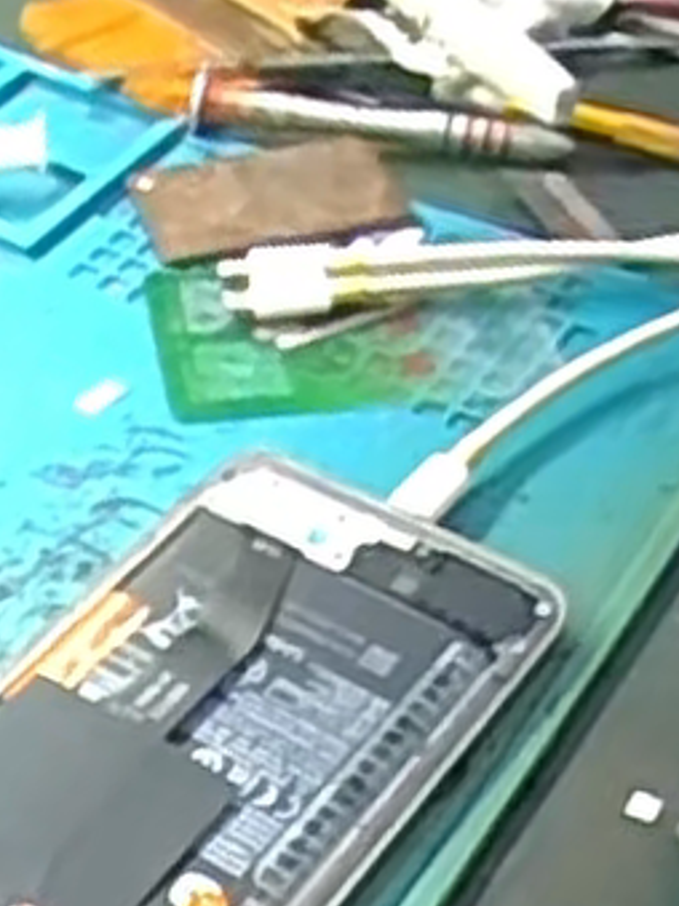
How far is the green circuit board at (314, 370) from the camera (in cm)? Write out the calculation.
Opposite edges: (157, 359), (434, 361)
Actual span ≈ 6.1 cm
Apparent span = sqrt((434 - 157)^2 + (361 - 359)^2) = 277 px
Focal length ≈ 1820 px
Depth = focal length * actual span / apparent span = 1820 * 6.1 / 277 = 40.1 cm
